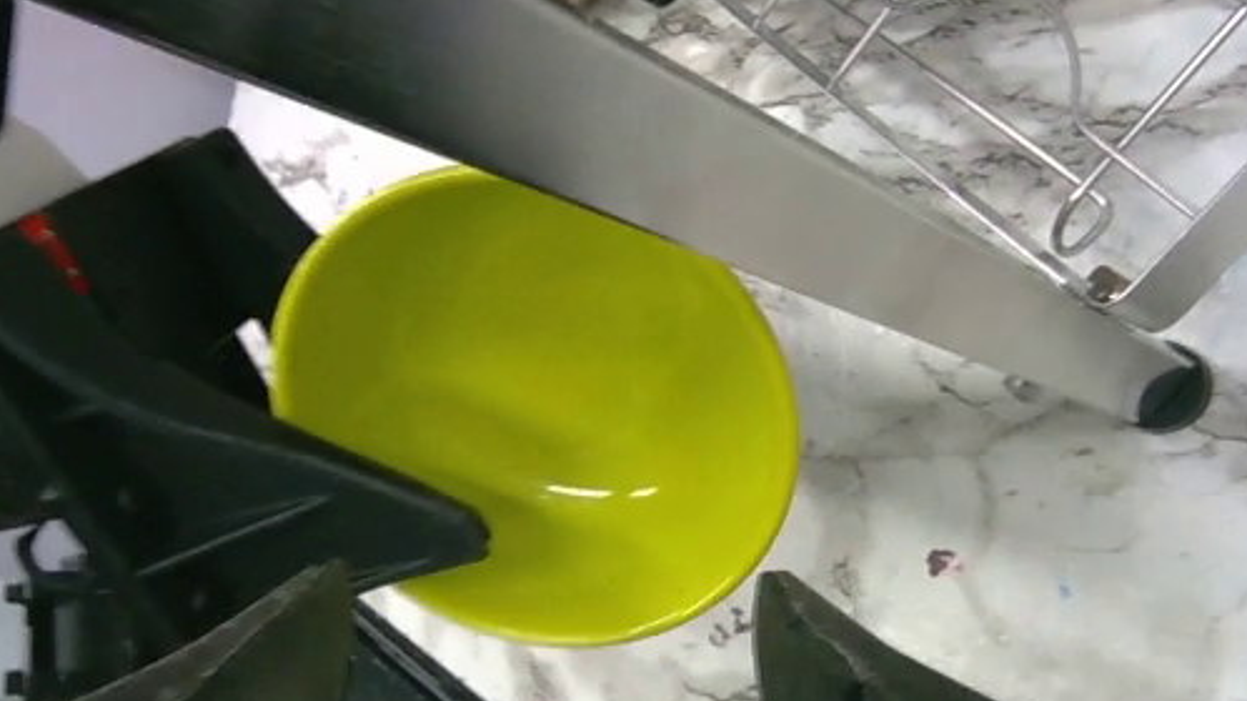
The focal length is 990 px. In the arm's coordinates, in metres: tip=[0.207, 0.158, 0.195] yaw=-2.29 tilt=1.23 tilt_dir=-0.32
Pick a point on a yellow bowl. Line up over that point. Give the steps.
Yellow bowl: pixel (564, 369)
Going straight down, the gripper lands at: (1058, 609)
Gap right in the picture ≈ -0.057 m
Gap up in the picture ≈ 0.058 m
Picture right, in the arm's axes = (cos(yaw), sin(yaw)) = (cos(-2.29), sin(-2.29)) = (-0.659, -0.752)
Picture up, in the arm's axes = (-sin(yaw), cos(yaw)) = (0.752, -0.659)
Move = gap right × picture right + gap up × picture up = -0.057 × (-0.659, -0.752) + 0.058 × (0.752, -0.659) = (0.081, 0.005) m
Target = tip + move = (0.207, 0.158) + (0.081, 0.005) = (0.288, 0.163) m
Distance to move = √(0.081² + 0.005²) = 0.081 m
Lined up already (within 0.02 m)? 0.081 ≥ 0.02, so no
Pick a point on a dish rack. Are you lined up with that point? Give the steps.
Dish rack: pixel (1215, 229)
Going straight down, the gripper lands at: (1058, 609)
Gap right in the picture ≈ 0.066 m
Gap up in the picture ≈ 0.070 m
Picture right, in the arm's axes = (cos(yaw), sin(yaw)) = (cos(-2.29), sin(-2.29)) = (-0.659, -0.752)
Picture up, in the arm's axes = (-sin(yaw), cos(yaw)) = (0.752, -0.659)
Move = gap right × picture right + gap up × picture up = 0.066 × (-0.659, -0.752) + 0.070 × (0.752, -0.659) = (0.009, -0.096) m
Target = tip + move = (0.207, 0.158) + (0.009, -0.096) = (0.216, 0.062) m
Distance to move = √(0.009² + (-0.096)²) = 0.096 m
Lined up (within 0.02 m)? 0.096 ≥ 0.02, so no
